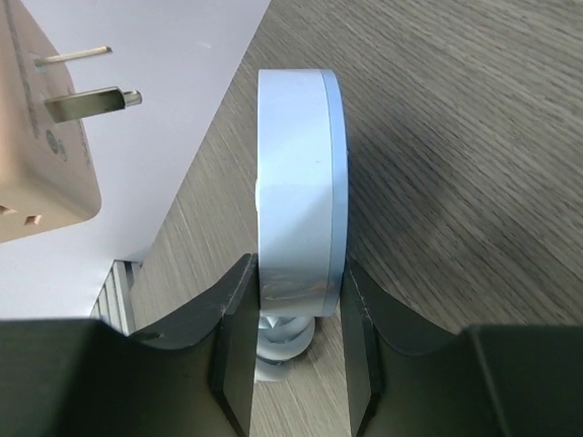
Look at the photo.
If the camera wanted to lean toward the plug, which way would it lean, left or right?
left
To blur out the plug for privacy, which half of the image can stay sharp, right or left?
right
